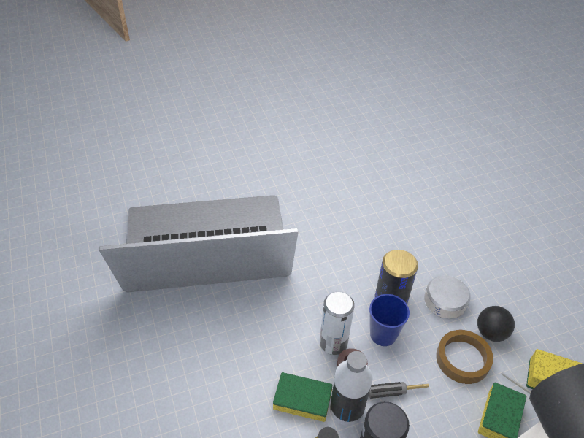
Prompt: From the camera's point of view, which is nearer: the bottle at (x=350, y=389) or the can at (x=397, y=274)? Tell me briefly.
Response: Closer: the bottle

Prompt: Given 200 cm, is the laptop at (x=204, y=251) nearer the camera than that? Return a boolean.
Response: True

Prompt: Is it more than 180 cm from the camera to the screwdriver at (x=392, y=389)? Return a boolean.
Response: False

